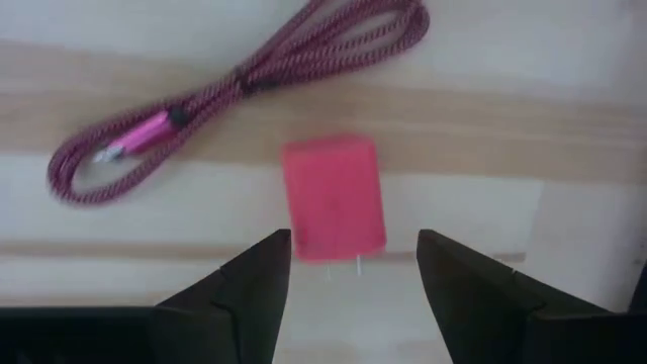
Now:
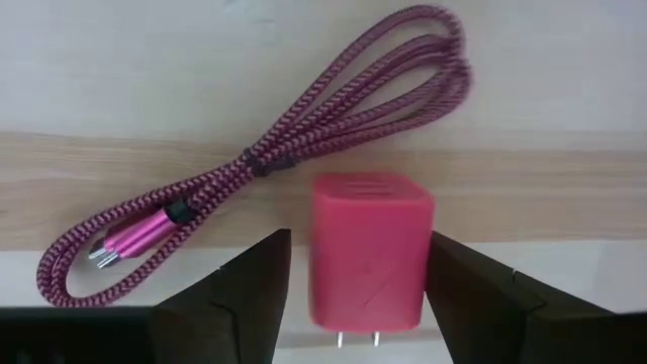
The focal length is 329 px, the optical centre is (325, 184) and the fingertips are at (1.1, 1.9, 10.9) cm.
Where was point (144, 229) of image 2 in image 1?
[147, 126]
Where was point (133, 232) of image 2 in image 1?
[137, 130]
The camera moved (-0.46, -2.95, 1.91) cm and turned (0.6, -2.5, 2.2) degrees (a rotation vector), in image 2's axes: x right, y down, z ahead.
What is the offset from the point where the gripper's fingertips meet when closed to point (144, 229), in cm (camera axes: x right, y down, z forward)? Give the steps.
In image 1: (147, 126)
Lens distortion: small
Corrected for the turn = (147, 126) rotated by (-0.6, 2.5, -2.2) degrees = (163, 137)
Shift in y = 137 − 229 = -92 px
Pixels from centre = 137 − 184 = -47 px
Depth = (focal length × move down − pixels from centre × move ahead) ÷ shift = (329 × (-2.95) − (-47) × 1.91) ÷ (-92) = (-970.55 − (-89.77)) ÷ (-92) = -880.78 ÷ (-92) = 9.6 cm
Right of the camera = (x − centre x) × depth ÷ focal length = (144 − 325) × 9.6 ÷ 329 = -5.3 cm
Down from the camera = (y − centre y) × depth ÷ focal length = (229 − 184) × 9.6 ÷ 329 = 1.3 cm
From the fingertips = (right, down, depth) − fingertips = (-5.3, 1.3, 9.6) − (1.1, 1.9, 10.9) = (-6.4, -0.6, -1.3) cm
Would the fingertips close on that exact spot? no
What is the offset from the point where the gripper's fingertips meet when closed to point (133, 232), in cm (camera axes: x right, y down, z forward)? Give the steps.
In image 1: (137, 130)
Lens distortion: small
Corrected for the turn = (137, 130) rotated by (-0.6, 2.5, -2.2) degrees = (154, 142)
Shift in y = 142 − 232 = -90 px
Pixels from centre = 142 − 184 = -42 px
Depth = (focal length × move down − pixels from centre × move ahead) ÷ shift = (329 × (-2.95) − (-42) × 1.91) ÷ (-90) = (-970.55 − (-80.22)) ÷ (-90) = -890.33 ÷ (-90) = 9.9 cm
Right of the camera = (x − centre x) × depth ÷ focal length = (133 − 325) × 9.9 ÷ 329 = -5.8 cm
Down from the camera = (y − centre y) × depth ÷ focal length = (232 − 184) × 9.9 ÷ 329 = 1.4 cm
From the fingertips = (right, down, depth) − fingertips = (-5.8, 1.4, 9.9) − (1.1, 1.9, 10.9) = (-6.9, -0.5, -1.0) cm
Would the fingertips close on that exact spot? no
